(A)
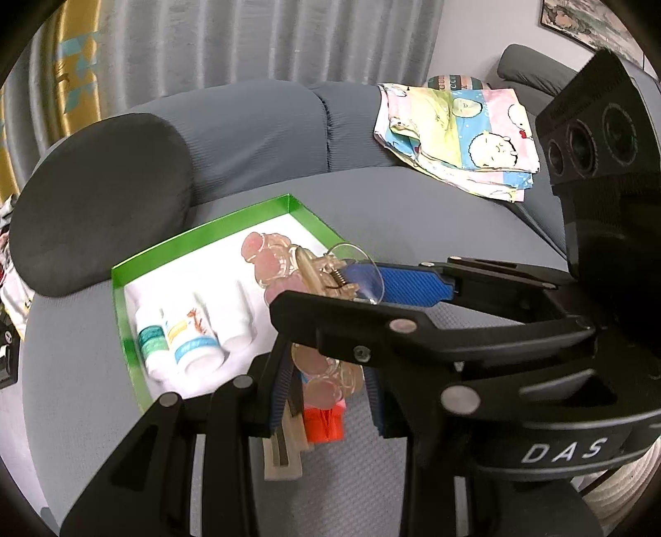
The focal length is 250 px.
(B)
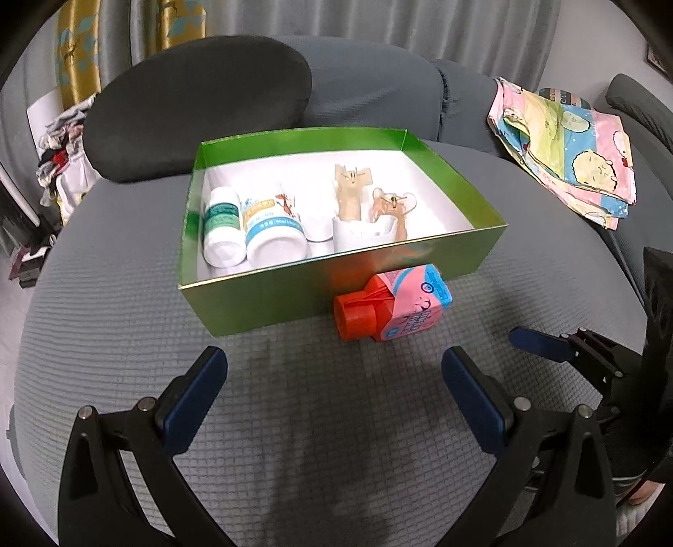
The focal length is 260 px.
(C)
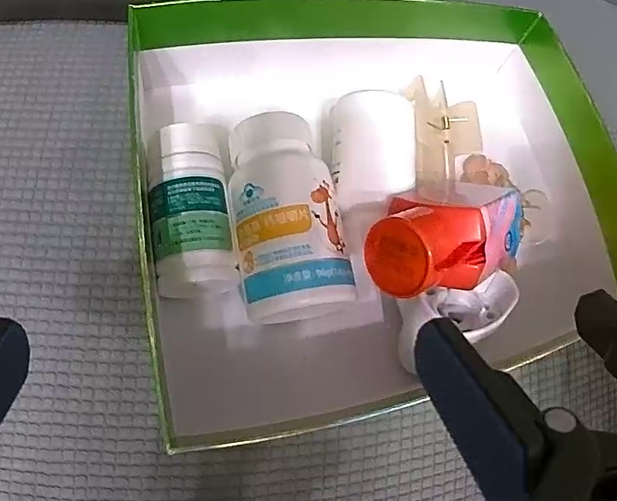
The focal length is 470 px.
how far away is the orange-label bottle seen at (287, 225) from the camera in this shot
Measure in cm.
I'd estimate 19.7 centimetres.
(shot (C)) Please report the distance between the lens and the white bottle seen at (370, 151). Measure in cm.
23.5 centimetres from the camera.
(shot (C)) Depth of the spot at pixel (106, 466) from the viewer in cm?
Estimated at 19.1 centimetres.
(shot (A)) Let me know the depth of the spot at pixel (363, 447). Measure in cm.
Looks like 20.4 centimetres.
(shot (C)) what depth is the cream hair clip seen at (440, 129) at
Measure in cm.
Around 24.5 centimetres.
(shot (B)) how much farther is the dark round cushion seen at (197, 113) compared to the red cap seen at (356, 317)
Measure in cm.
Approximately 9.9 centimetres.
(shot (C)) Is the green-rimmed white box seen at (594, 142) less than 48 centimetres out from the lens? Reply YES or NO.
YES
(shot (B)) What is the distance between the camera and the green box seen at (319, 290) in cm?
It's 17.5 centimetres away.
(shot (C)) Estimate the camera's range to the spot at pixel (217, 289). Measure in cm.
It's 20.5 centimetres away.
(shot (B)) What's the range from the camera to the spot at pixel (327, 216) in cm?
Close to 24.2 centimetres.
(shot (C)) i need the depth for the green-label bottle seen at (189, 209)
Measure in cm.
The depth is 20.1 centimetres.
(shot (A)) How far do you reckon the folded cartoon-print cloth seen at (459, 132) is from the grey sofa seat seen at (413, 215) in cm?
Roughly 46.2 centimetres in a straight line.
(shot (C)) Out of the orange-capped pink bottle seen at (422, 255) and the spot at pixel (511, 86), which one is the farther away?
The spot at pixel (511, 86) is the farther one.
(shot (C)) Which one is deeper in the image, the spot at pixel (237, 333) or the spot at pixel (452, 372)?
It would be the spot at pixel (237, 333).
